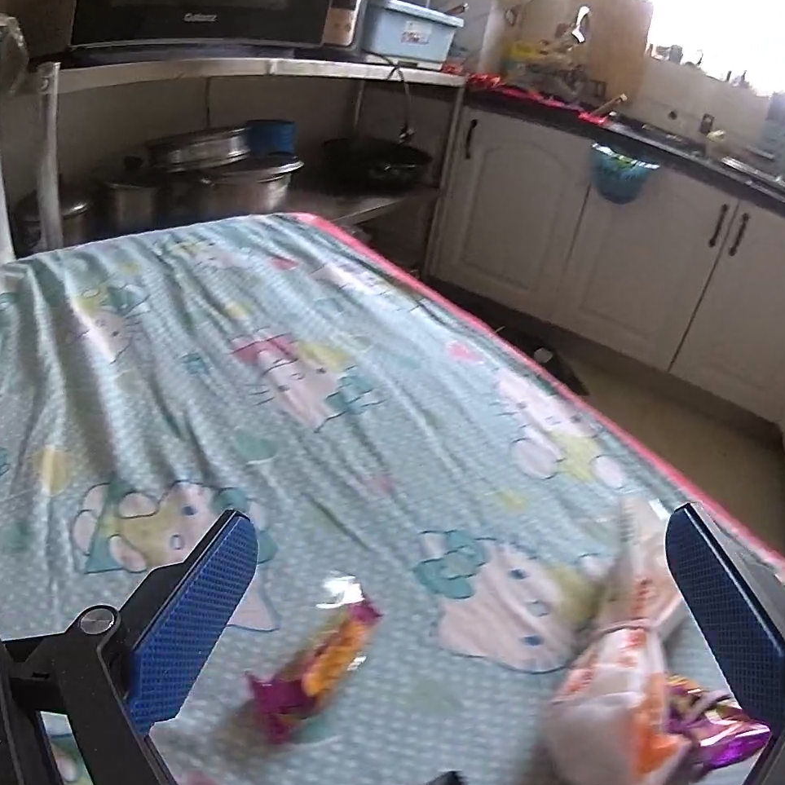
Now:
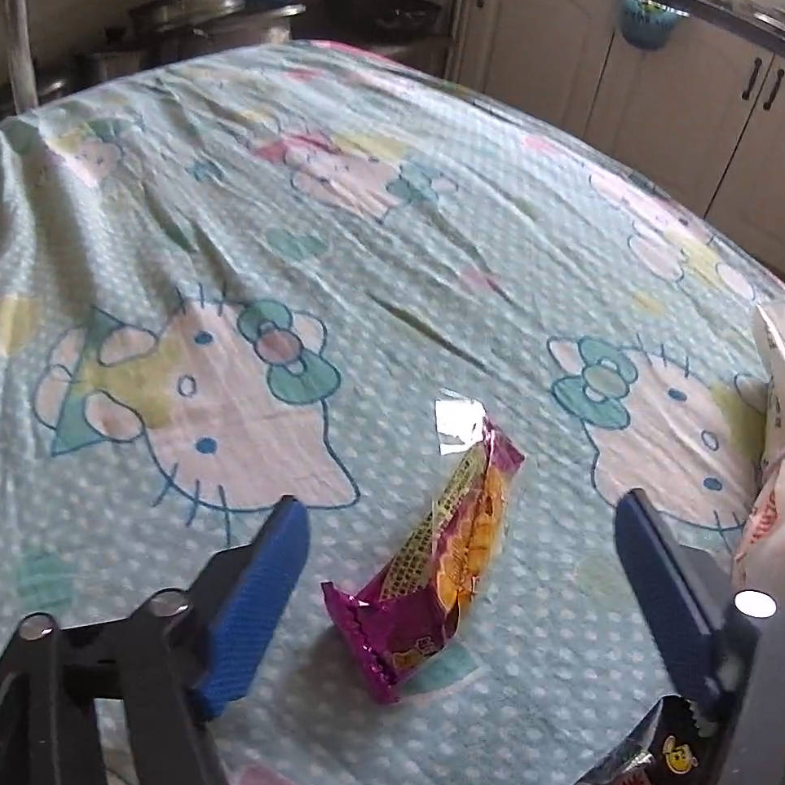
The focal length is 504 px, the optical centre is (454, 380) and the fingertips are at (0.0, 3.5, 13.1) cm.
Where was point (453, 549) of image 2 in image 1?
[319, 663]
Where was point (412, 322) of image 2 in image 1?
[328, 514]
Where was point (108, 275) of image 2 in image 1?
[124, 449]
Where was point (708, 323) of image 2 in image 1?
[567, 513]
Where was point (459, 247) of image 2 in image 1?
[371, 455]
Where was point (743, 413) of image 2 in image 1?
[579, 587]
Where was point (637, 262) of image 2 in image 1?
[514, 465]
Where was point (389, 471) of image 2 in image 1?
[298, 613]
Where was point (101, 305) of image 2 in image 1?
[119, 472]
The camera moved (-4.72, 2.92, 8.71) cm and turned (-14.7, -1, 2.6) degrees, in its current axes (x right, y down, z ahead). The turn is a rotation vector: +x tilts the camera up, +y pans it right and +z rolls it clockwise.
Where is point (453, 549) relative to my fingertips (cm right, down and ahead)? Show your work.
In image 1: (319, 663)
Lens distortion: too large to triangulate
Estimated depth ≈ 11.2 cm
Right of the camera = (x - centre x) * depth / focal length = (453 - 454) * 11.2 / 504 = 0.0 cm
Down from the camera = (y - centre y) * depth / focal length = (549 - 380) * 11.2 / 504 = 3.8 cm
From the fingertips = (right, down, depth) - fingertips = (0.0, 3.8, 11.2) - (0.0, 3.5, 13.1) = (0.0, 0.3, -1.9) cm
If I closed now, would that point be between the fingertips? yes
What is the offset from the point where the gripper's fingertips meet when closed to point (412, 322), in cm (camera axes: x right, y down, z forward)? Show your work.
In image 1: (328, 514)
Lens distortion: too large to triangulate
Estimated depth ≈ 18.8 cm
Right of the camera = (x - centre x) * depth / focal length = (412 - 454) * 18.8 / 504 = -1.6 cm
Down from the camera = (y - centre y) * depth / focal length = (322 - 380) * 18.8 / 504 = -2.2 cm
From the fingertips = (right, down, depth) - fingertips = (-1.6, -2.2, 18.8) - (0.0, 3.5, 13.1) = (-1.6, -5.7, 5.7) cm
If I closed now, would that point be between the fingertips? no
